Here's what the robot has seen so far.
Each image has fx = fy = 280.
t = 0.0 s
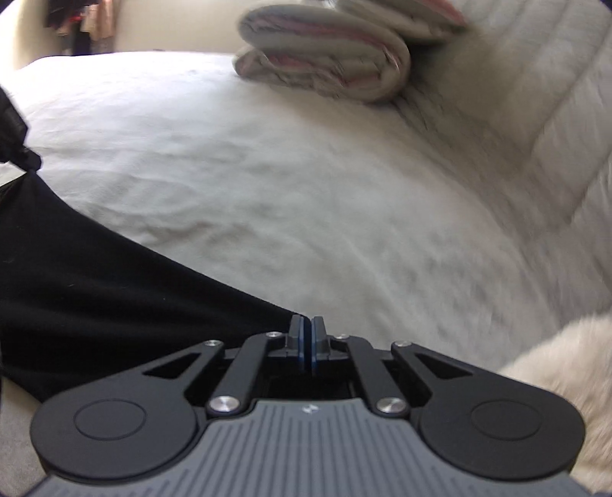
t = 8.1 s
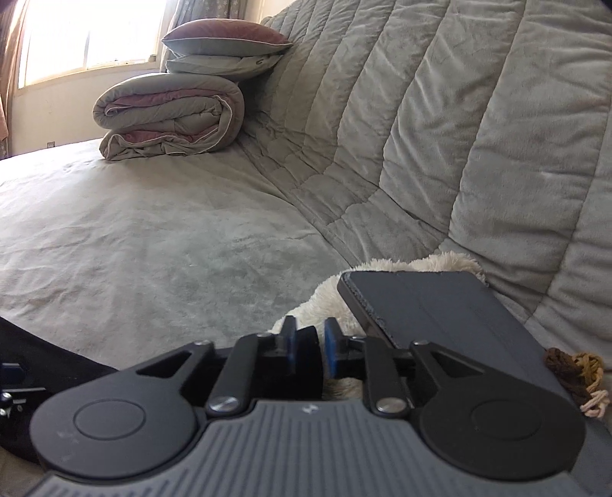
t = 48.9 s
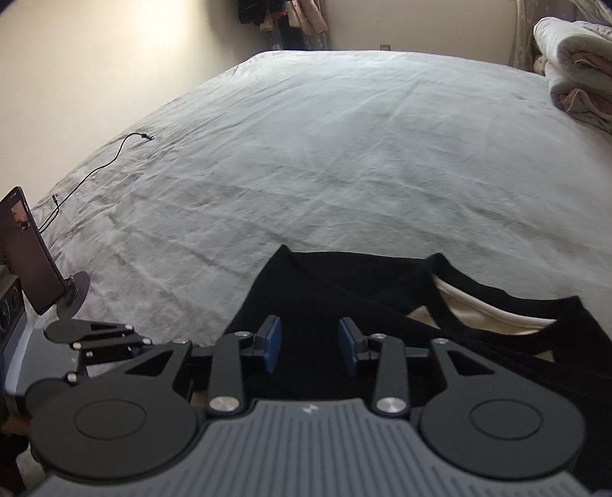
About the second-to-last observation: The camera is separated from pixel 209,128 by 0.803 m.
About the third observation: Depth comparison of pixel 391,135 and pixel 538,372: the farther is pixel 391,135.
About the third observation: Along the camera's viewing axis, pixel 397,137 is 0.419 m out.
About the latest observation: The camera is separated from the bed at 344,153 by 0.407 m.
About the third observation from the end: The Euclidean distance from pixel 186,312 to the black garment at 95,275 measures 0.071 m.
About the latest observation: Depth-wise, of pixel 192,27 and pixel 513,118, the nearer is pixel 513,118.
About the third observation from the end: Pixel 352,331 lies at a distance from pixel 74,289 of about 0.193 m.
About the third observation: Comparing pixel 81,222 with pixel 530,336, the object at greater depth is pixel 81,222.
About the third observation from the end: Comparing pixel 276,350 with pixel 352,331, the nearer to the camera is pixel 276,350.
